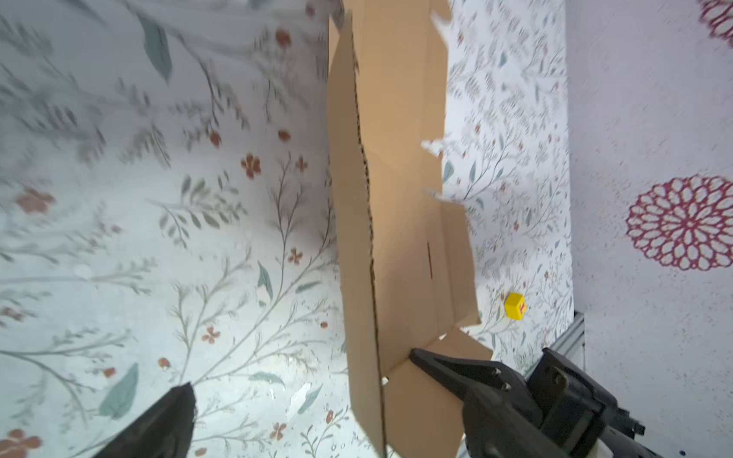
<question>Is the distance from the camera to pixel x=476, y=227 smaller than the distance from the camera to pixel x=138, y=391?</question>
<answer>no</answer>
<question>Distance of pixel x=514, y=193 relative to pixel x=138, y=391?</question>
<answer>about 51.7cm</answer>
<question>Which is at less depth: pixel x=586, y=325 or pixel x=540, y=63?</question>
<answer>pixel x=540, y=63</answer>
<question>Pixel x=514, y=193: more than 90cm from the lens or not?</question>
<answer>no</answer>
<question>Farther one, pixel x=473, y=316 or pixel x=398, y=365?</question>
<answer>pixel x=473, y=316</answer>
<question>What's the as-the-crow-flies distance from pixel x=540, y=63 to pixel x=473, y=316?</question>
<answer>about 42.0cm</answer>
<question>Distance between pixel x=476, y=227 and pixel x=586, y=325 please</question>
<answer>about 57.1cm</answer>
